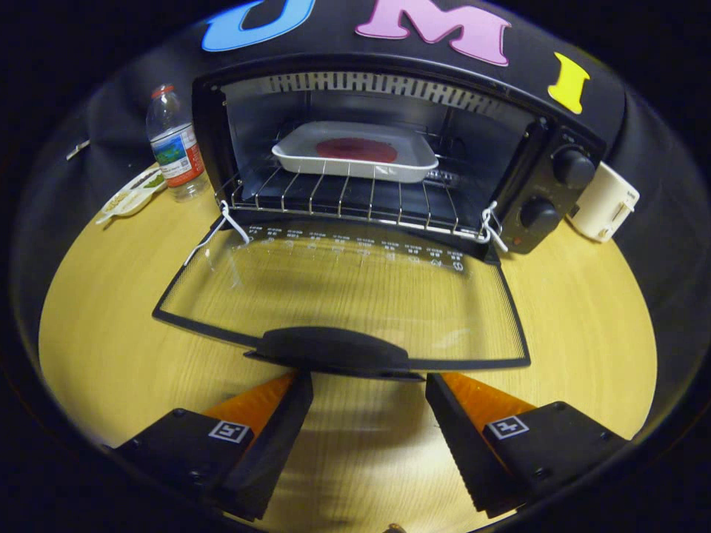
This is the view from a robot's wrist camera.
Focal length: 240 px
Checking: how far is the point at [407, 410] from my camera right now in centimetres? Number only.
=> 13.6
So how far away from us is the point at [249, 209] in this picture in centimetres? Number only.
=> 21.3
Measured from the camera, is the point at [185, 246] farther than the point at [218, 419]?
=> Yep.
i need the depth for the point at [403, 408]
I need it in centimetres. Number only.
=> 13.7
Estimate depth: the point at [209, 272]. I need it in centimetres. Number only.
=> 18.9
